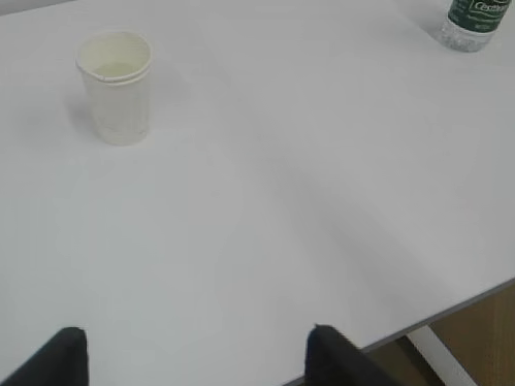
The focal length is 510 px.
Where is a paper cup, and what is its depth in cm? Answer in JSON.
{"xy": [118, 87], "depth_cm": 44.0}
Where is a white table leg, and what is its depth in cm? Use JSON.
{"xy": [442, 366], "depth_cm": 113.0}
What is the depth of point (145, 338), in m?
0.372
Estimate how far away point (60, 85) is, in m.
0.559
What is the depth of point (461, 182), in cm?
47.2
